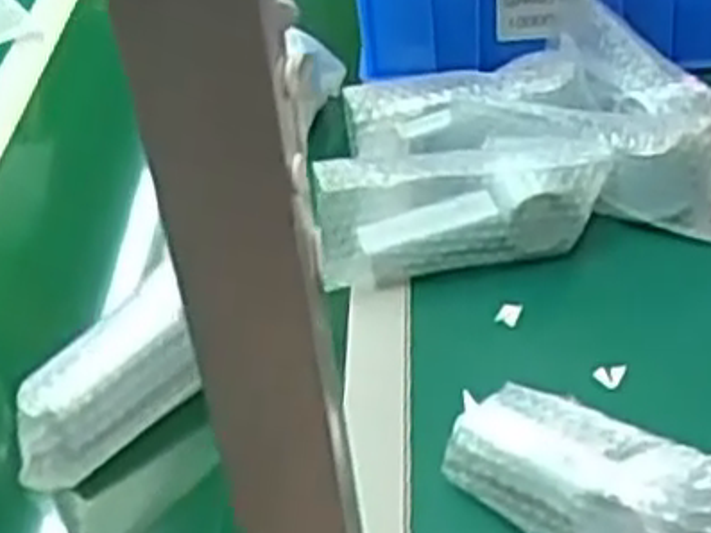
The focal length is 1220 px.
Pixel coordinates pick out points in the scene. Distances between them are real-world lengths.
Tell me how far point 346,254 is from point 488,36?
1.085 feet

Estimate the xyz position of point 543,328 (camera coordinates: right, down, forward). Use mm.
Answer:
(129, 42, 826)

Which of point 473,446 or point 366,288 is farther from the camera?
point 366,288

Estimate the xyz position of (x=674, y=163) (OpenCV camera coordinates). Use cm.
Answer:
(22.8, -7.4, 85.7)

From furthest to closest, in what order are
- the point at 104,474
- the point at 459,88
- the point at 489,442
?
the point at 459,88
the point at 104,474
the point at 489,442

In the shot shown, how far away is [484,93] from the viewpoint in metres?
0.911

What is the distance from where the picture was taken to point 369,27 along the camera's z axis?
1.106 metres

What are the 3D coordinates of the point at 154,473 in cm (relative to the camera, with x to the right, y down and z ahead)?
(-12.2, 12.7, 76.8)

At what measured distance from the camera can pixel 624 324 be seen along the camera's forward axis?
0.837 metres

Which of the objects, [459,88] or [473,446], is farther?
[459,88]

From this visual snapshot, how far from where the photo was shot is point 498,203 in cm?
84.0

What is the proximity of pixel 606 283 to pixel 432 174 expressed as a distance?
0.145 metres

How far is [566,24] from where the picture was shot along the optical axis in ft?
3.373

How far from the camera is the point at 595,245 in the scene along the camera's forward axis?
86.1 centimetres

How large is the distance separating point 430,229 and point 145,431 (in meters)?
0.238

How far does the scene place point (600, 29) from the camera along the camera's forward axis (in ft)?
3.063

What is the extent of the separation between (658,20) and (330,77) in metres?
0.291

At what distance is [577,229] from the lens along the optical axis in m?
0.858

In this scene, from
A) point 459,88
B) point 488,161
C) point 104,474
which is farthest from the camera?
point 459,88

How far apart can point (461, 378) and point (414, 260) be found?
9.1 cm

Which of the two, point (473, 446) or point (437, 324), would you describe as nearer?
point (473, 446)

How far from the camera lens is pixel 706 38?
39.28 inches

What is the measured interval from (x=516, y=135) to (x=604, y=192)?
0.248ft
